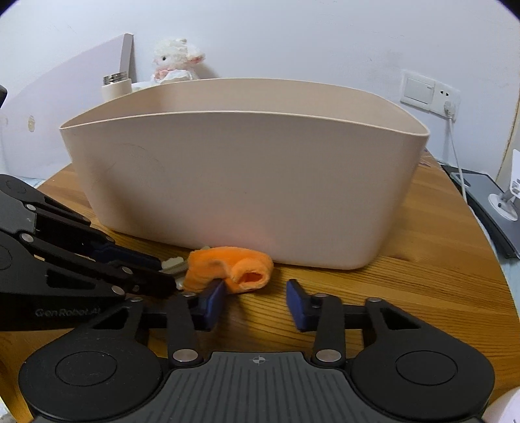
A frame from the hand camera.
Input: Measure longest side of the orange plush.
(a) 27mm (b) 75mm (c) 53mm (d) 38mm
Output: (c)
